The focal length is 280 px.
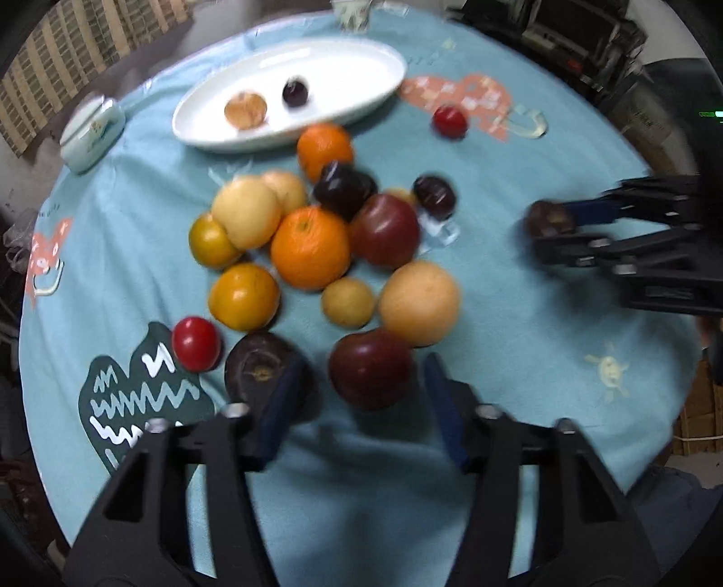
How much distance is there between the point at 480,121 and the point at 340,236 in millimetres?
211

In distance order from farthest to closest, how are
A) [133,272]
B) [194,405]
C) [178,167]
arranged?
1. [178,167]
2. [133,272]
3. [194,405]

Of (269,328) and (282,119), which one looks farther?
(282,119)

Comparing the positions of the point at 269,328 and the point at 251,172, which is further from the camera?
the point at 251,172

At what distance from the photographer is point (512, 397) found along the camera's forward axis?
0.132 metres

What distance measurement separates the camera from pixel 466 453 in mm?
62

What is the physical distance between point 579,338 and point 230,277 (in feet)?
0.718

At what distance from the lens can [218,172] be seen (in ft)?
0.662

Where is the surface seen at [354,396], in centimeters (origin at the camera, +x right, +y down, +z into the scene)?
(-0.3, 4.8, 11.4)

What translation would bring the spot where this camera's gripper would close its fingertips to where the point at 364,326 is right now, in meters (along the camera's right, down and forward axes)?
(0.002, -0.013, 0.022)

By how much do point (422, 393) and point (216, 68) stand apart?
54.4cm

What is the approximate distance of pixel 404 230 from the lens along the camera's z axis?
0.440 feet

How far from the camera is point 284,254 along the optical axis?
139mm

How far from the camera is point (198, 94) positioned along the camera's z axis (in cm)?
23.3

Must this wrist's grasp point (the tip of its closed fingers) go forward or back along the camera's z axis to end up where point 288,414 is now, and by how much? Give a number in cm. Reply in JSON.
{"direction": "back", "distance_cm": 3.9}

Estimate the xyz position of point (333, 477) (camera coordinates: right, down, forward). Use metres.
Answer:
(-0.015, 0.100, 0.120)

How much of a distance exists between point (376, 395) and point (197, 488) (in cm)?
13.1

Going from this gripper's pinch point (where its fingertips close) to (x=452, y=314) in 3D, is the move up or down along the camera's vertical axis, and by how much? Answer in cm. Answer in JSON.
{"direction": "up", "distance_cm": 2.1}

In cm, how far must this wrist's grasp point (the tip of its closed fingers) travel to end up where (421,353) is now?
3.6

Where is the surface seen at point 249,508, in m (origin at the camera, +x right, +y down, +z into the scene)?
(-0.025, 0.049, 0.043)

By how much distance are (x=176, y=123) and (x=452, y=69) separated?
340 millimetres

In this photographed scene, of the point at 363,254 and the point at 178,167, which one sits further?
the point at 178,167

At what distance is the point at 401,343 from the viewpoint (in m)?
0.124

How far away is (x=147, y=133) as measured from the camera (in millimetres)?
253

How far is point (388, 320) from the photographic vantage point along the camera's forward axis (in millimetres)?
135

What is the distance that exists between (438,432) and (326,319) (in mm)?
88

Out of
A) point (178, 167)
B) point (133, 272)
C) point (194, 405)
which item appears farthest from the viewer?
point (178, 167)
